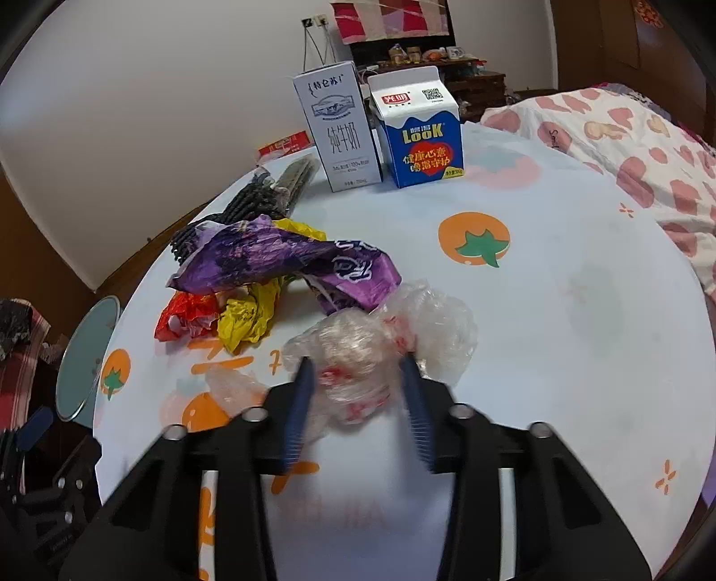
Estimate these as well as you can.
(1) Can you see whether the spot at (508, 414) or the tomato-print tablecloth located at (560, 313) is farther from the camera? If it isn't there, say null.
Solution: tomato-print tablecloth located at (560, 313)
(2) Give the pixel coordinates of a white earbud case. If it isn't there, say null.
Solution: null
(3) Say the depth of the purple wrapper located at (278, 259). Report lengths in millimeters. Roughly is fine. If it isn't there, say null.
Solution: 152
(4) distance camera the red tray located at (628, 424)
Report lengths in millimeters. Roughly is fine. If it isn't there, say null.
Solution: null
(5) At which pixel can you see a red wrapper, and how far away, in millimeters? If it isn't there, say null.
Solution: (188, 313), 183 mm
